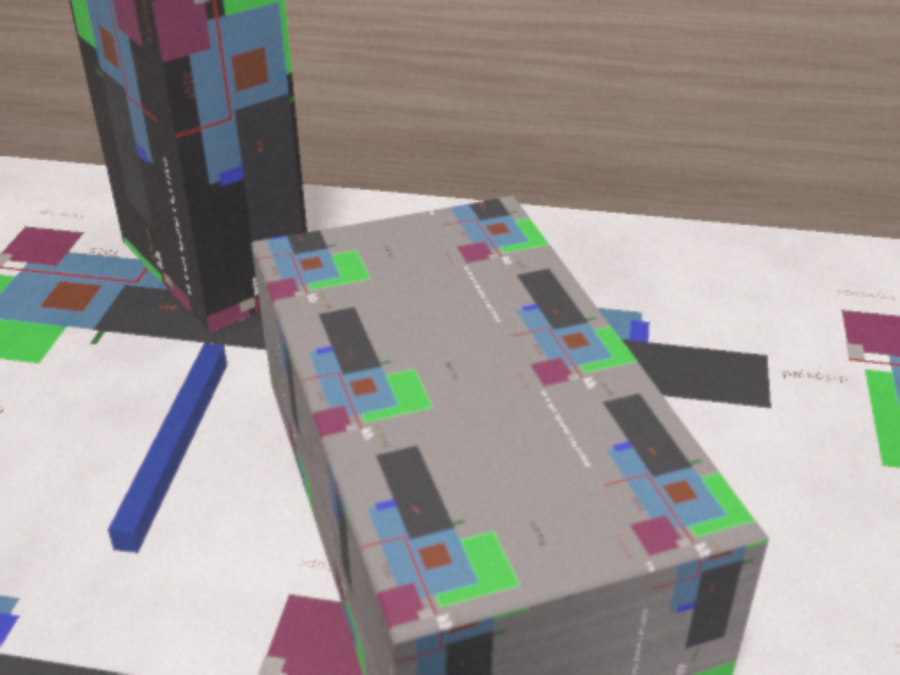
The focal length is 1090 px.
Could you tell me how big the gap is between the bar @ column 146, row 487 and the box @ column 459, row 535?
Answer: 0.019 meters
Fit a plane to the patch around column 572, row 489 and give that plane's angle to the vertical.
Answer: 90 deg
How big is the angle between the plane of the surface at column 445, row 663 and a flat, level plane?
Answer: 90 deg
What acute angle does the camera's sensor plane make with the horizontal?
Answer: 52 deg
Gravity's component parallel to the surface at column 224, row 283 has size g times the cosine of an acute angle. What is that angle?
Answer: 0 deg
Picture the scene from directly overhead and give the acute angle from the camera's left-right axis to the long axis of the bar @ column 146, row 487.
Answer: 82 deg
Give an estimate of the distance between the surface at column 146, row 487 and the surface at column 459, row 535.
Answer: 0.129 meters
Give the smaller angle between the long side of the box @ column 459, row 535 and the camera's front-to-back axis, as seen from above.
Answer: 19 deg
